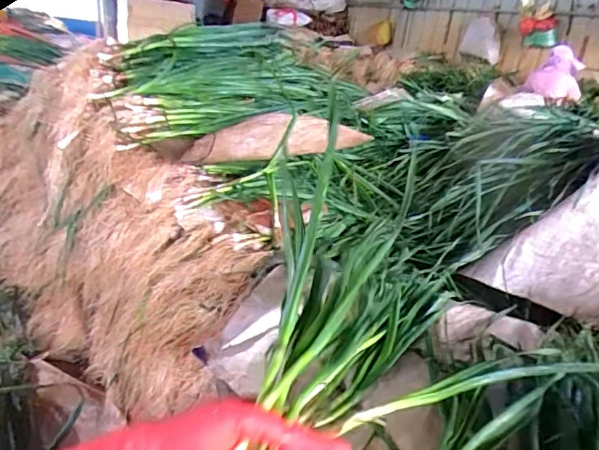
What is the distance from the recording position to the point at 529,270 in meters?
0.895

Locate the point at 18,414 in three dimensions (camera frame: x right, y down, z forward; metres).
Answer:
(-0.567, 0.383, 0.933)

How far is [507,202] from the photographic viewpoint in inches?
38.39

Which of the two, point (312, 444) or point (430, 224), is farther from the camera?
point (430, 224)

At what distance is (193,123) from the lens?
905 mm

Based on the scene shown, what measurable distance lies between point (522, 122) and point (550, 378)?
0.758m

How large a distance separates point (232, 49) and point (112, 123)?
14.28 inches

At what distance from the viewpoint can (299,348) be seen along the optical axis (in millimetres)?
443

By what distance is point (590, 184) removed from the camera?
860 millimetres

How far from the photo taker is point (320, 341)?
0.443 metres

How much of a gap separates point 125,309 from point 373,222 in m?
0.533

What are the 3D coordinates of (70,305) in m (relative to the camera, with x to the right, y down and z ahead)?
(-0.541, 0.191, 1.093)

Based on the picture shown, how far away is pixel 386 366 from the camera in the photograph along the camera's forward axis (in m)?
0.595

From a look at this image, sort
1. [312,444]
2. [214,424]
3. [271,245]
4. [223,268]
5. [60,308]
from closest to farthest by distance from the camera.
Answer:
[214,424]
[312,444]
[223,268]
[271,245]
[60,308]

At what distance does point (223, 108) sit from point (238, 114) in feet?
0.107

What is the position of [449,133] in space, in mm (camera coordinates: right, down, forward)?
(376, -228, 1160)

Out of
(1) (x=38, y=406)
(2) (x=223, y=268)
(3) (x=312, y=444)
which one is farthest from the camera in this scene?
(1) (x=38, y=406)

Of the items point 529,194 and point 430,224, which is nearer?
point 529,194

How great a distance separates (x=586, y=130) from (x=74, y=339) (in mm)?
1297

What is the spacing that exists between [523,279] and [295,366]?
65.2 cm

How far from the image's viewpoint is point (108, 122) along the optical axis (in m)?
0.844

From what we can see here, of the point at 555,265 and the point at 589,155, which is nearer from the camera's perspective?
the point at 555,265

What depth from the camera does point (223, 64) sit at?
1026 millimetres
